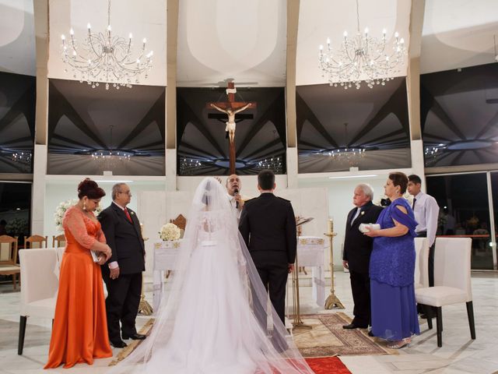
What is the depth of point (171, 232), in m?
6.293
